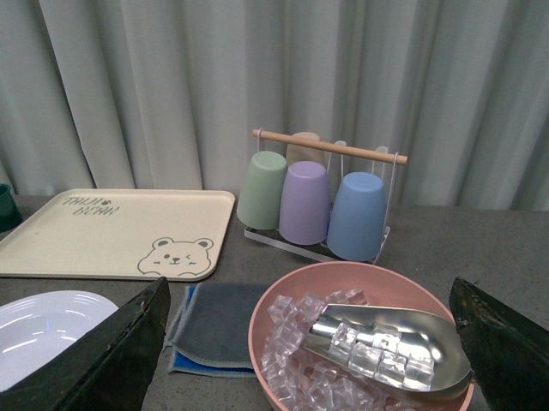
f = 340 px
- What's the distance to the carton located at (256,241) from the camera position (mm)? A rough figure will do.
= no carton visible
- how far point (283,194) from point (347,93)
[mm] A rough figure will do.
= 274
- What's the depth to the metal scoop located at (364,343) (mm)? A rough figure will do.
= 318
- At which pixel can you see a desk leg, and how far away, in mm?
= no desk leg in this image
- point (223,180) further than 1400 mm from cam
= no
